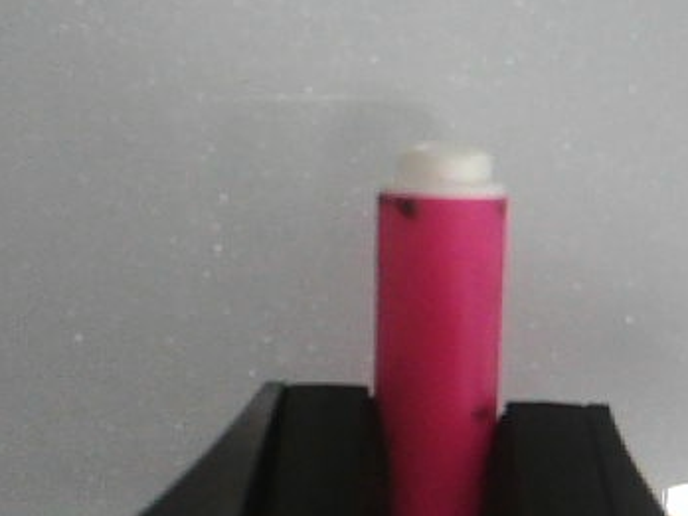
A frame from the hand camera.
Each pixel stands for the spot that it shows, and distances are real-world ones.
If I drew a straight line from the point at <141, 491> to the point at <216, 178>, how long would it be? Round it.
Answer: 5 cm
If you stretched a string from the point at <588, 445> straight to the point at <165, 441>, how long would it be? Round it.
Answer: 8 cm
how much deeper in the frame is the point at <568, 0> than the point at <588, 445>
Round it.
Answer: 4 cm
